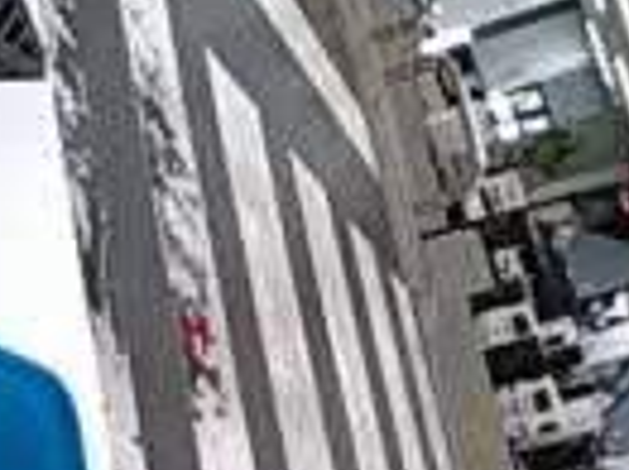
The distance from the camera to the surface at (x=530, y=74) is 884 cm.
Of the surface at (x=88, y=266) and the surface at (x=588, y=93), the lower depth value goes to the surface at (x=88, y=266).
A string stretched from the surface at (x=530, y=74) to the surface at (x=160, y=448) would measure 689 cm.
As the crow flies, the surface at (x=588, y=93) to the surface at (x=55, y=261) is 844 cm.
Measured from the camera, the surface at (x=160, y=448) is 259 cm away.
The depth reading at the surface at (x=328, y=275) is 493 cm.
